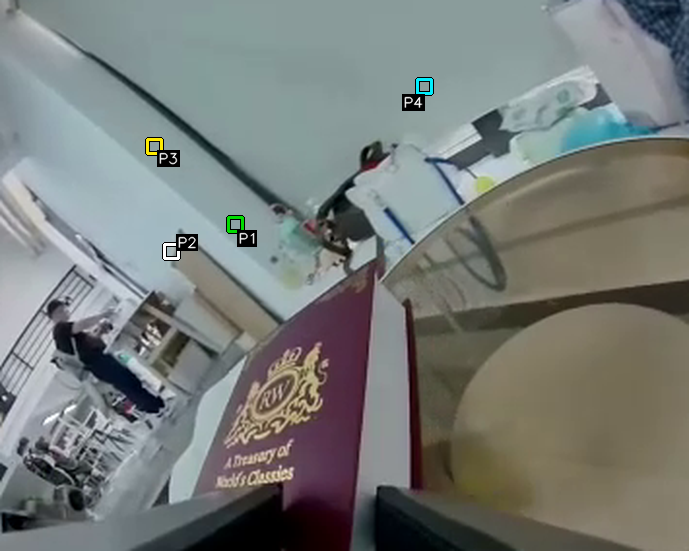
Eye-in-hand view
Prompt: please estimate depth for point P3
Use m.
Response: 1.15 m

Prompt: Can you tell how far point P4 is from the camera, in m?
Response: 0.68 m

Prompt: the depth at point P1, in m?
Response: 1.26 m

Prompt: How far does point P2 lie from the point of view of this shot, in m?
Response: 1.77 m

